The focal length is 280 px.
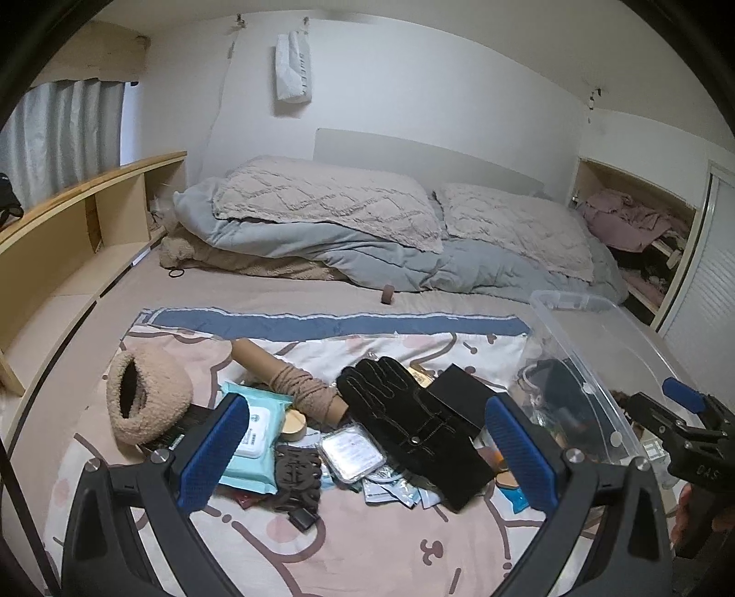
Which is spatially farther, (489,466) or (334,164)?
(334,164)

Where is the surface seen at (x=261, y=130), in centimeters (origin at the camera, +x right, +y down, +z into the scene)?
(-38.8, -68.5, 82.6)

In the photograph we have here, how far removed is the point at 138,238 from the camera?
0.655 metres

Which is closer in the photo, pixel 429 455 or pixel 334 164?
pixel 429 455

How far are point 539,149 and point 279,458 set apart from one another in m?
1.491

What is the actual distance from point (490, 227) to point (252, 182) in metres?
0.723

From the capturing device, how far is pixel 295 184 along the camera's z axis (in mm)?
700

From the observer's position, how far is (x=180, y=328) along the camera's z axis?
43.9 cm

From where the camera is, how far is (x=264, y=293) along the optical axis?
645 mm

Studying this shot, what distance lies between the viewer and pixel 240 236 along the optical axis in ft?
2.048

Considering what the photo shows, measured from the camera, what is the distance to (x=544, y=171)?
1.033 meters

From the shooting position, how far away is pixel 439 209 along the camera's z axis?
865 mm

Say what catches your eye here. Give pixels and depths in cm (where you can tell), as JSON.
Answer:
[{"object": "fuzzy beige slipper", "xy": [147, 400], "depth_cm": 23.9}, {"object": "patterned blanket", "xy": [368, 542], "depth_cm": 23.9}, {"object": "teal wipes pack", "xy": [255, 432], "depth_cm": 28.9}, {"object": "clear plastic bin", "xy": [593, 368]}, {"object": "black glove", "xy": [414, 423], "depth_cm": 35.1}]

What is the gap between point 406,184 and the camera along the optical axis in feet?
2.651

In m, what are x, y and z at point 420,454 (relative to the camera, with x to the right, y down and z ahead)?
(0.068, 0.173, 0.315)

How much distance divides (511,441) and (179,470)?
11.2 centimetres

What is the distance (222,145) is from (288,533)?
3.803 feet

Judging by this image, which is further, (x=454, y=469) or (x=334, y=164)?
(x=334, y=164)
